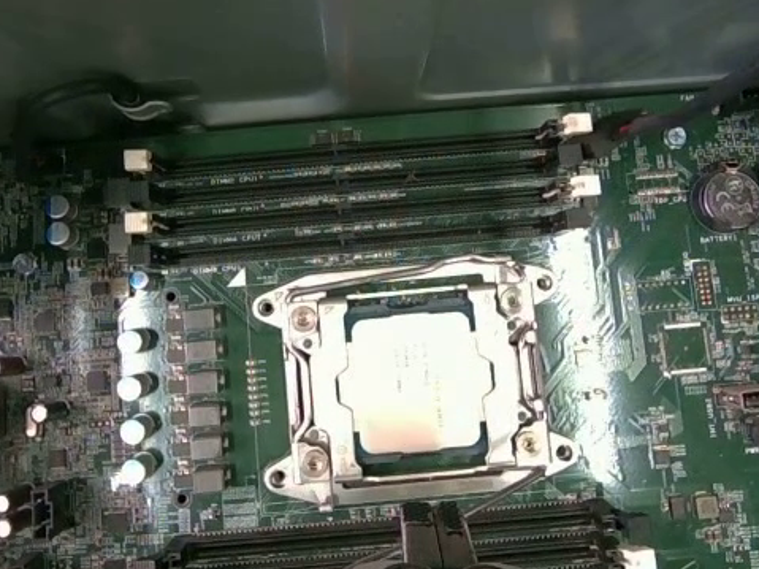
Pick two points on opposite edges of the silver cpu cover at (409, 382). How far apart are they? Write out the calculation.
True span ≈ 8.2 cm
Edges: (287, 396), (538, 368)
Span in the image = √((538 − 287)² + (396 − 368)²) = 253 px
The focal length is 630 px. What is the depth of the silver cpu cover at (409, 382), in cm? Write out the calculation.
Depth = focal length × true span / span in the image = 630 × 8.2 / 253 = 20.4 cm
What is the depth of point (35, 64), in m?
0.165
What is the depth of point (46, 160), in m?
0.218
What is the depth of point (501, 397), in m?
0.200
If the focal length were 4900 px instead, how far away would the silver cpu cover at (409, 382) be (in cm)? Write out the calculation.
Depth = focal length × true span / span in the image = 4900 × 8.2 / 253 = 158.8 cm
